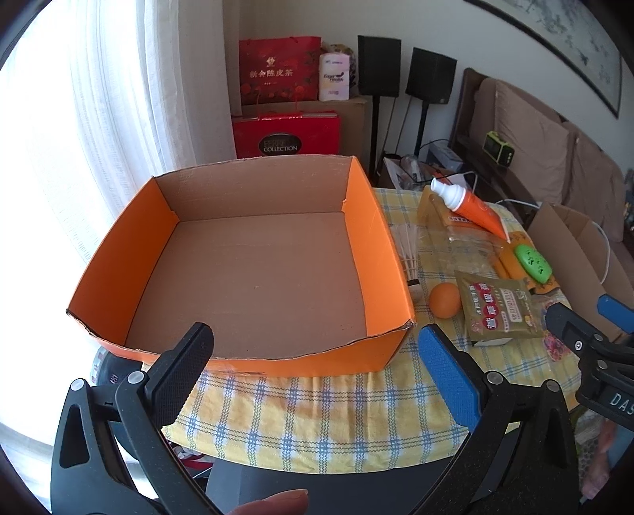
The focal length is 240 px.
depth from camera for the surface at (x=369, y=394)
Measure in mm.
Roughly 186 millimeters
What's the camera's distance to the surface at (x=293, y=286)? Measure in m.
Roughly 0.269 meters
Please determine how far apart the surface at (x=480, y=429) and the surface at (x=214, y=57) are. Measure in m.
Roughly 0.580 meters
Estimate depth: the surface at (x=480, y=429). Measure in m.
Roughly 0.041 meters
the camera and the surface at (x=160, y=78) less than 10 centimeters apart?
Nope
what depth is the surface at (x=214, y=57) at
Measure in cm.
Roughly 33.5 centimeters
